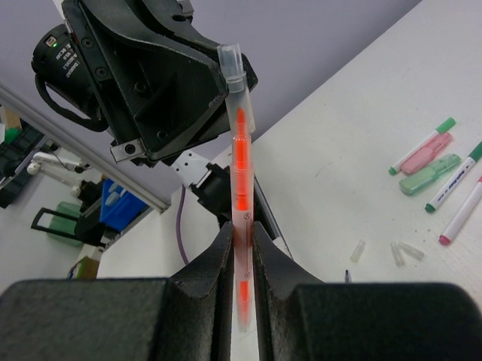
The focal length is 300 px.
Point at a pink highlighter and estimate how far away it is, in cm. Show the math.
Location: (425, 154)
Edge pixels: (404, 173), (449, 134)
Span in pixels = √((449 - 404)² + (173 - 134)²) = 60 px
Physical span ≈ 8.8 cm
Distance = focal length · physical span / span in pixels = 300 · 8.8 / 60 = 44.0 cm
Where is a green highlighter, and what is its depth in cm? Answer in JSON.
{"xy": [414, 183], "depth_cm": 42.5}
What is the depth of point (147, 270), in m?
0.76
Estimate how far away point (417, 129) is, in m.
0.49
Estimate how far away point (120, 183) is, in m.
0.80
